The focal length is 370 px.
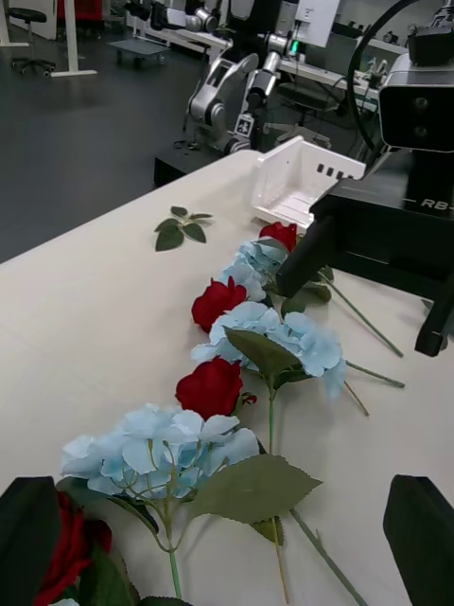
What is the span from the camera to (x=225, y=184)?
35.15 inches

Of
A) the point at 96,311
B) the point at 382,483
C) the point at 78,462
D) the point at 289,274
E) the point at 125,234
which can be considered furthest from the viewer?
the point at 125,234

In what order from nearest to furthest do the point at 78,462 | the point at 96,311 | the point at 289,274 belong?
the point at 289,274 → the point at 78,462 → the point at 96,311

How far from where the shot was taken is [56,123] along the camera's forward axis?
2997mm

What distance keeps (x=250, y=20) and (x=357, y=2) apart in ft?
12.178

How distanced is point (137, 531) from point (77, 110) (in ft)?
12.398

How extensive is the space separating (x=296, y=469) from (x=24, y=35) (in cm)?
620.1

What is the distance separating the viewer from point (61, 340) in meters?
0.466

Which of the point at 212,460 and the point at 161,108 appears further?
the point at 161,108

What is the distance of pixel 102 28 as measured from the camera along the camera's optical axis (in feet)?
18.665

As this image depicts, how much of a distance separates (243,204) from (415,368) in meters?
0.489

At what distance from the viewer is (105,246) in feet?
2.052

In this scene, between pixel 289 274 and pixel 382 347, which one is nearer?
pixel 289 274

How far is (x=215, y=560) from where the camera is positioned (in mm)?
324

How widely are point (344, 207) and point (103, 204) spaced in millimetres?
2233

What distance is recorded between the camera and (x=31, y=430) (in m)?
0.377

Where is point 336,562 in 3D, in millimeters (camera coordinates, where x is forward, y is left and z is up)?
(340, -103, -241)

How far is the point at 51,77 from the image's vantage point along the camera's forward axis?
152.97 inches

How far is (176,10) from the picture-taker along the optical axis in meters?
1.917

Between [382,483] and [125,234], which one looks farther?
[125,234]

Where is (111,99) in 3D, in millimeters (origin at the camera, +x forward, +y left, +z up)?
(3694, 1143, 2044)

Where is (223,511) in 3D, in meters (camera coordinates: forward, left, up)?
(0.326, 0.001, -0.185)

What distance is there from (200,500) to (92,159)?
2799 mm
